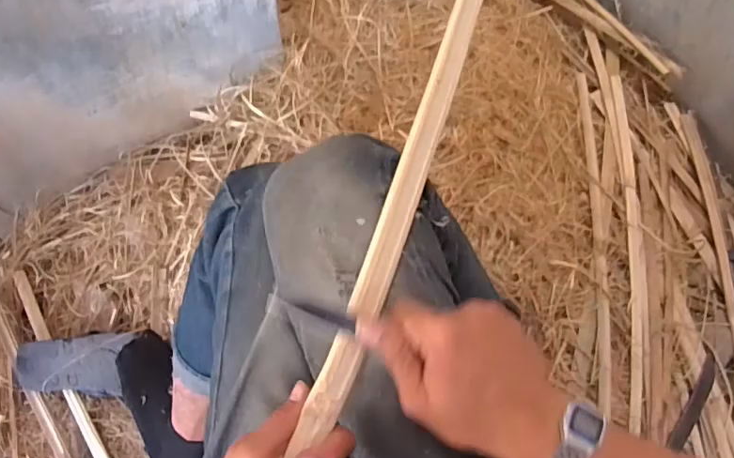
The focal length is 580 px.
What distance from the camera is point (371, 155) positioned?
434 millimetres

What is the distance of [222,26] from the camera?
83.2cm

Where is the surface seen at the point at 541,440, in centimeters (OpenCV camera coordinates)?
(11.1, 13.4, 33.8)

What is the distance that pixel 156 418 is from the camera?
0.76m

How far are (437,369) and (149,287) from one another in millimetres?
673

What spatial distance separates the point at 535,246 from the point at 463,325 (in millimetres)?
591

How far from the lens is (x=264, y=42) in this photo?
895 mm

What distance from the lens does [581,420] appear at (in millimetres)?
341

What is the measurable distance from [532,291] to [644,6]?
24.05 inches

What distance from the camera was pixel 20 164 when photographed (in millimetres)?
846

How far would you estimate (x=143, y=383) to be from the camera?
0.79 meters

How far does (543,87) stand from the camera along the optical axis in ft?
3.23

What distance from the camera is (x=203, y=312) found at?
0.58 m

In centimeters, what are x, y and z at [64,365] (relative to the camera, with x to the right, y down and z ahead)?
(-46.5, 22.1, 80.2)

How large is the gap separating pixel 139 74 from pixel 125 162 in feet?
0.59

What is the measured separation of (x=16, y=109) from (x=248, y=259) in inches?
20.51

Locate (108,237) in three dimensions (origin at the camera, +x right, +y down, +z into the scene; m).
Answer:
(-0.435, 0.019, 0.916)
